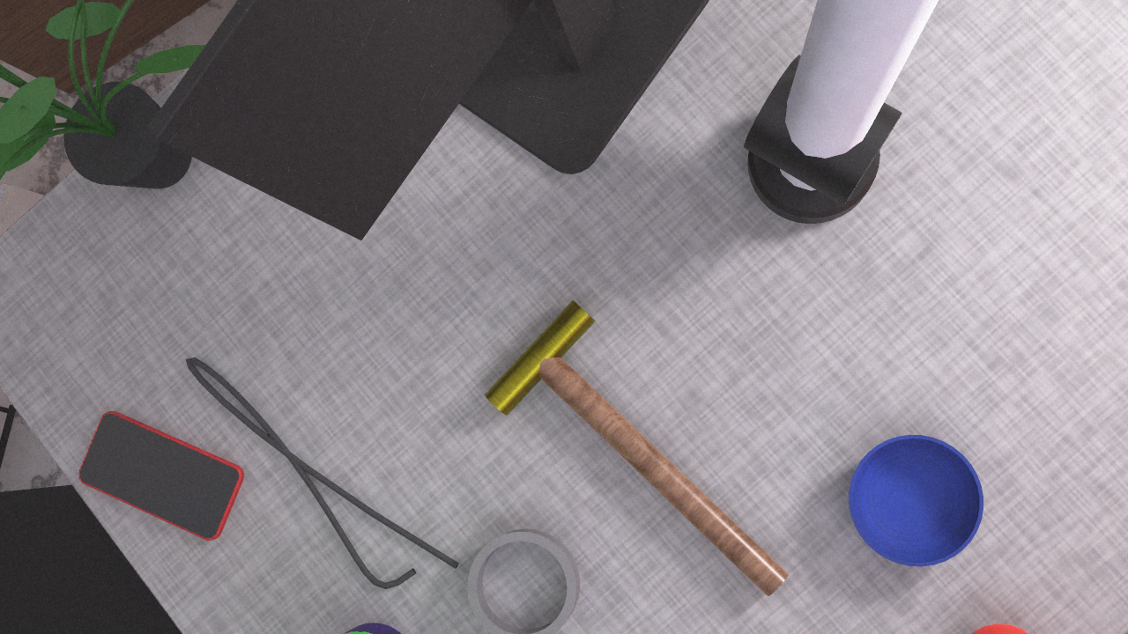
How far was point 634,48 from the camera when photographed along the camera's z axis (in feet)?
3.15

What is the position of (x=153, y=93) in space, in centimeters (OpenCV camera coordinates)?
(-67.0, -36.5, 181.4)

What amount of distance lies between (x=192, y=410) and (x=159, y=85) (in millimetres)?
993

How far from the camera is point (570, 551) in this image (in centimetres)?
93.9

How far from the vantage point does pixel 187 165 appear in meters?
1.01

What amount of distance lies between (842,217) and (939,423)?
187mm

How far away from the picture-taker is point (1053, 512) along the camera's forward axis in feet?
2.91

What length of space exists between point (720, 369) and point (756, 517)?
0.13 m

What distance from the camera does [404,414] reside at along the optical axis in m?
0.97

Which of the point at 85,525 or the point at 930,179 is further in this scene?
the point at 85,525

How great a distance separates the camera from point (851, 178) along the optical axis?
0.80 meters

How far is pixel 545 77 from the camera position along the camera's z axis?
0.97 meters

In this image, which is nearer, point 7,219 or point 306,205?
point 306,205

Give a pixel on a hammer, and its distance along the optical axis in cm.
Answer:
(627, 441), 91.5 cm

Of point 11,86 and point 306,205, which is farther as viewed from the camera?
point 11,86

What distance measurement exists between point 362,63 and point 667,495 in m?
0.43

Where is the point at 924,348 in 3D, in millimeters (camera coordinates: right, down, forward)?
(297, 26, 914)

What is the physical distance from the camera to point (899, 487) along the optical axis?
2.961ft
